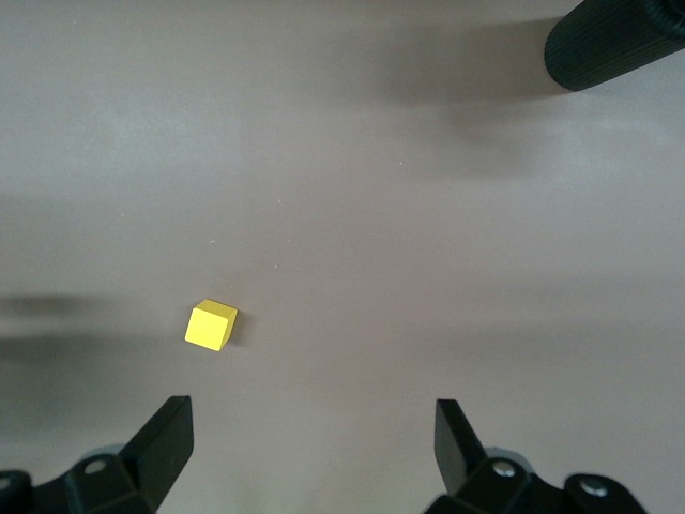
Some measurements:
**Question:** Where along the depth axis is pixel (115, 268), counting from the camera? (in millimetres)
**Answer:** ~594 mm

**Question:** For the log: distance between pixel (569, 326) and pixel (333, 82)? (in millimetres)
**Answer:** ~480 mm

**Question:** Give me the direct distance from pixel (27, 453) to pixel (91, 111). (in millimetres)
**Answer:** ~536 mm

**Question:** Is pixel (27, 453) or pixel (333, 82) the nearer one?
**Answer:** pixel (333, 82)

